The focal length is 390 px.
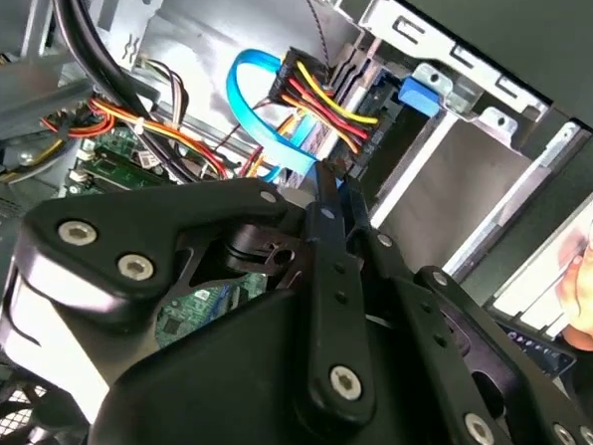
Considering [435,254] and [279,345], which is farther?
[435,254]

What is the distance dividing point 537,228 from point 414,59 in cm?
9.1

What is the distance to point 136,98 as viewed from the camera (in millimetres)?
229

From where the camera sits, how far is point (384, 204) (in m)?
0.188

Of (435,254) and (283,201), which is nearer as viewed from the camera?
(283,201)

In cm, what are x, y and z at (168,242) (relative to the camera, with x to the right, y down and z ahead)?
(-2.6, 0.4, 7.9)

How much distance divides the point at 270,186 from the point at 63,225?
0.199 feet

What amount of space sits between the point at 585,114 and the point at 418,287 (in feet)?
0.354

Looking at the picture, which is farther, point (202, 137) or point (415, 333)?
point (202, 137)

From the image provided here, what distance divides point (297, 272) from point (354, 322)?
0.078ft

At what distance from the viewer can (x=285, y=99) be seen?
17.2 centimetres

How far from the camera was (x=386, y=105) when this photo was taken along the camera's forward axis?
0.167m

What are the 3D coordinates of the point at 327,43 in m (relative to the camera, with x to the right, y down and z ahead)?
(0.024, -0.136, 0.294)

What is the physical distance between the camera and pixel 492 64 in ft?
0.471

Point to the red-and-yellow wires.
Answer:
(325,98)

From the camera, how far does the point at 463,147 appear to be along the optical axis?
0.263 metres

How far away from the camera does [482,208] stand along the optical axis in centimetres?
21.6

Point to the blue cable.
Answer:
[234, 91]

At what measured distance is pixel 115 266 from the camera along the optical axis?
0.069 metres
